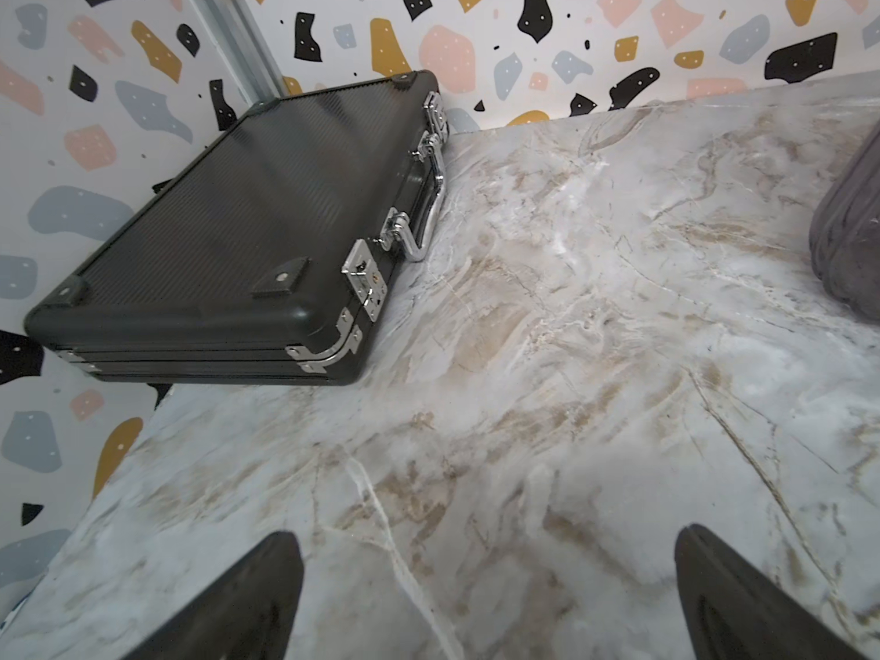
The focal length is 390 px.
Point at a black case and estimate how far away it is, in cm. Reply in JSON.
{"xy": [235, 286], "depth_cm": 21.1}
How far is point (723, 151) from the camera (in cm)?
30.7
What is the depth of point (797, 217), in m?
0.25
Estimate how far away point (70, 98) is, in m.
0.29
